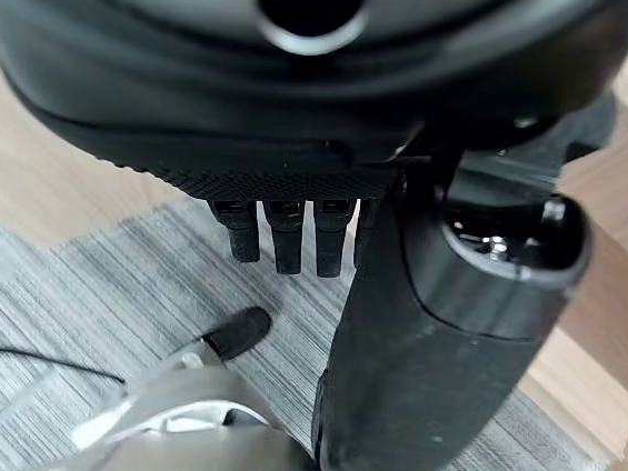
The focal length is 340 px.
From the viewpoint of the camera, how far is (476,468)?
0.52 metres

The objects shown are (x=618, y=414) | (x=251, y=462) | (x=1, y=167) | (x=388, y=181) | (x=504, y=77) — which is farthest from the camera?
(x=618, y=414)

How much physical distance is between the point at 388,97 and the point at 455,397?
0.184ft

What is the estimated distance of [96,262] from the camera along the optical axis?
1.880 ft

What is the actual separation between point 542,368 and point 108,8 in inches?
24.90

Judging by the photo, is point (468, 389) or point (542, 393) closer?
point (468, 389)

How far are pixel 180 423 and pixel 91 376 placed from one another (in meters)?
0.45

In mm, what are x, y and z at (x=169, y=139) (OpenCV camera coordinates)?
(-25, -17, 60)

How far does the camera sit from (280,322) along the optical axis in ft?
1.85

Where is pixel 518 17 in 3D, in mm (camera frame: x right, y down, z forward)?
(25, -27, 43)

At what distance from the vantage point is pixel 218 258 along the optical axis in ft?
1.93

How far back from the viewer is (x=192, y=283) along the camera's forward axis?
57.2 cm

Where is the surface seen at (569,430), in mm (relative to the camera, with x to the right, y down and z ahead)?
(425, 324, 531)

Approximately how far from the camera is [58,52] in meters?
0.05

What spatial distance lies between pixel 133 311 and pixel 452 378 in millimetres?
597

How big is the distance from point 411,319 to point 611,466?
2.459 ft

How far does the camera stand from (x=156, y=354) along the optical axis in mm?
535

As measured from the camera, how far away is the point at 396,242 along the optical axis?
0.06 meters

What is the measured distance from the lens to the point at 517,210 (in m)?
0.06

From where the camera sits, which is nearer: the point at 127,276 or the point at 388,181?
the point at 388,181

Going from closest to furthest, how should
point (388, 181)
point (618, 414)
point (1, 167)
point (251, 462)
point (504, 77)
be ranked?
point (504, 77) < point (388, 181) < point (251, 462) < point (1, 167) < point (618, 414)

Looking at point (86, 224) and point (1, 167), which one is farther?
point (86, 224)

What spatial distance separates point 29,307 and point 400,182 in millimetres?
694
